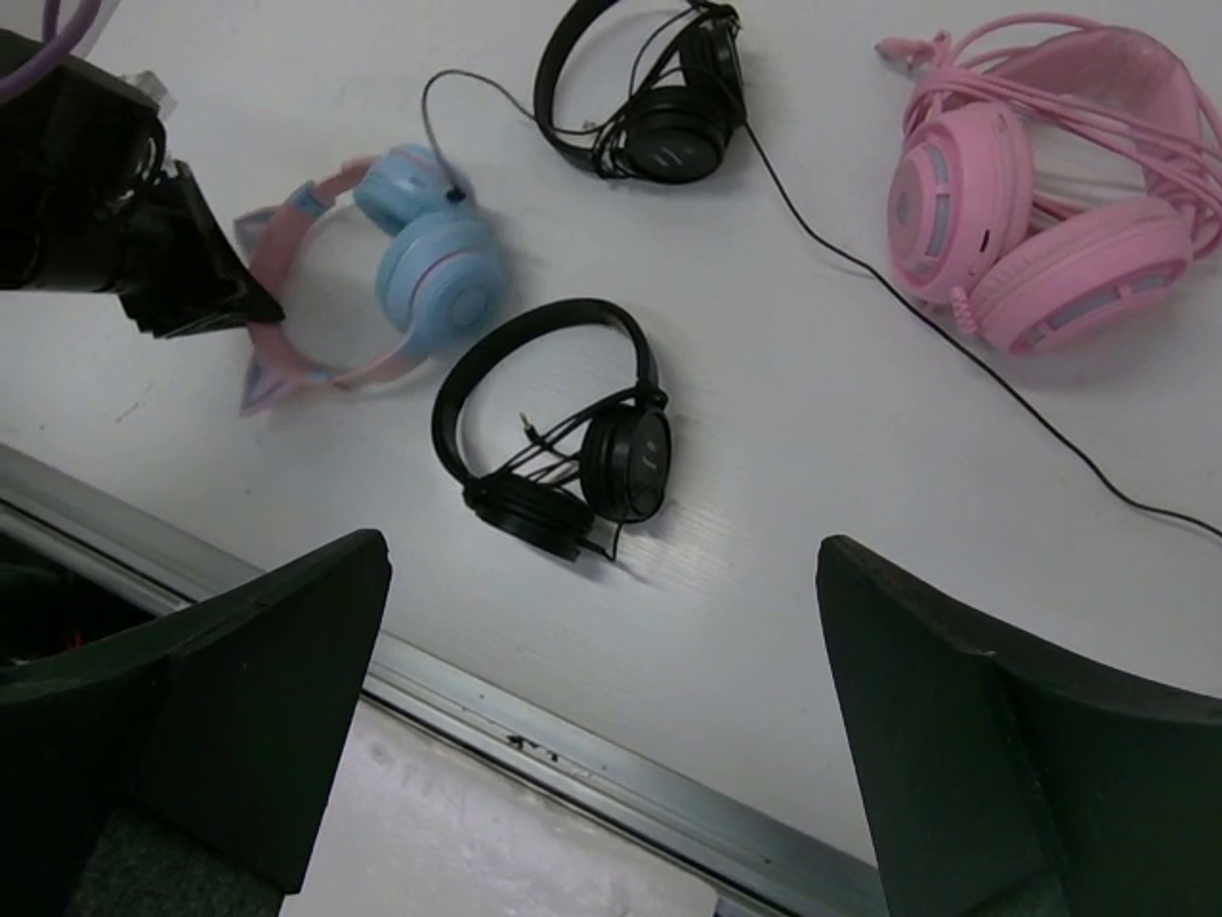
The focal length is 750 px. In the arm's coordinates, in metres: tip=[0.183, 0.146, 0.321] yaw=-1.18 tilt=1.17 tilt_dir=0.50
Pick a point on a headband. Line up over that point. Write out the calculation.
Headband: pixel (569, 314)
Going straight down, the gripper lands at: (751, 630)
Error right in the picture ≈ -0.112 m
Error up in the picture ≈ 0.209 m
Picture right, in the arm's axes = (cos(yaw), sin(yaw)) = (cos(-1.18), sin(-1.18)) = (0.381, -0.925)
Picture up, in the arm's axes = (-sin(yaw), cos(yaw)) = (0.925, 0.381)
Move = error right · picture right + error up · picture up = -0.112 · (0.381, -0.925) + 0.209 · (0.925, 0.381) = (0.151, 0.183) m
Goal = tip + move = (0.183, 0.146) + (0.151, 0.183) = (0.334, 0.329) m
Distance to move = √(0.151² + 0.183²) = 0.237 m
Already lined up (within 0.02 m)? 0.237 ≥ 0.02, so no
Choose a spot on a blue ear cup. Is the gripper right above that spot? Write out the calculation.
Blue ear cup: pixel (443, 281)
Going straight down, the gripper lands at: (751, 630)
Error right in the picture ≈ -0.176 m
Error up in the picture ≈ 0.212 m
Picture right, in the arm's axes = (cos(yaw), sin(yaw)) = (cos(-1.18), sin(-1.18)) = (0.381, -0.925)
Picture up, in the arm's axes = (-sin(yaw), cos(yaw)) = (0.925, 0.381)
Move = error right · picture right + error up · picture up = -0.176 · (0.381, -0.925) + 0.212 · (0.925, 0.381) = (0.129, 0.244) m
Goal = tip + move = (0.183, 0.146) + (0.129, 0.244) = (0.312, 0.390) m
Distance to move = √(0.129² + 0.244²) = 0.276 m
Lined up (within 0.02 m)? 0.276 ≥ 0.02, so no
